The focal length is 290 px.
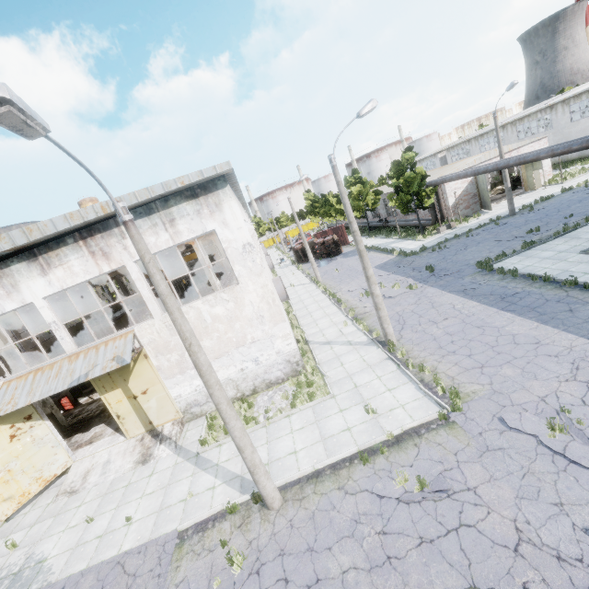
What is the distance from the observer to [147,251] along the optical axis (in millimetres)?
6605

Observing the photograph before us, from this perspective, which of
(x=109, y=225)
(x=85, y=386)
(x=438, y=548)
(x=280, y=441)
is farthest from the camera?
(x=85, y=386)

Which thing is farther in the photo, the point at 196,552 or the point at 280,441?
the point at 280,441

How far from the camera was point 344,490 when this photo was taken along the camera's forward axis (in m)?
8.16

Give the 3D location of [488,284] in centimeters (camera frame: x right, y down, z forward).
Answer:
(1065, -53, 1619)

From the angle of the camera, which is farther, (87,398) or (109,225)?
(87,398)

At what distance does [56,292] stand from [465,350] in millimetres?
17178

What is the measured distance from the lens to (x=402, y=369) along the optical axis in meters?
12.1

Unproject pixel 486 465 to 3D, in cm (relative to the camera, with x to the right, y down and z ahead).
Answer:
(480, 427, 737)

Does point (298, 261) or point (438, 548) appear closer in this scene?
point (438, 548)

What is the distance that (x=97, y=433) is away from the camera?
1617cm

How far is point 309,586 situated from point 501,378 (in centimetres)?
815

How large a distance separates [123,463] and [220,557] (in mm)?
7855

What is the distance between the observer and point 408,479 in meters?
7.67

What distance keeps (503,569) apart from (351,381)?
7449 millimetres

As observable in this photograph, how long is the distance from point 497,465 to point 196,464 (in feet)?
33.0

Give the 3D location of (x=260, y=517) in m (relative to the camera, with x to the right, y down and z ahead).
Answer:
(-0.95, 6.32, 8.34)

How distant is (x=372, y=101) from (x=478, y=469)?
1278 centimetres

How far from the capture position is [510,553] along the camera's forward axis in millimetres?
5684

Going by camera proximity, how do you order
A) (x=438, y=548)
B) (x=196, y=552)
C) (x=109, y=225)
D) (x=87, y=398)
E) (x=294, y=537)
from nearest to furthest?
(x=438, y=548) < (x=294, y=537) < (x=196, y=552) < (x=109, y=225) < (x=87, y=398)

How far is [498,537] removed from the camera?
5.98 m

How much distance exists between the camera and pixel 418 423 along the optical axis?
30.3 feet

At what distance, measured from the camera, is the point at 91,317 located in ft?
81.7
